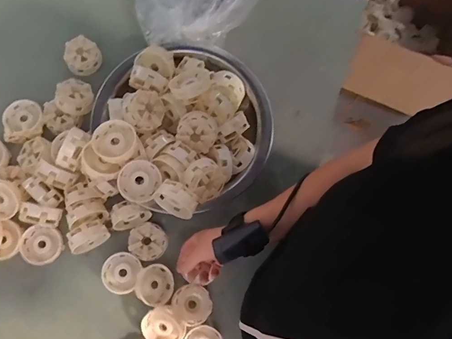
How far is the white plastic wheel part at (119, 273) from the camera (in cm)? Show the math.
Edges: (121, 251), (121, 294)
Real size ~ 7.5 cm
Size in pixels = 294 - 251 = 43 px
Focal length ~ 350 px
Distance from the camera = focal length * real size / size in pixels = 350 * 7.5 / 43 = 61.0 cm
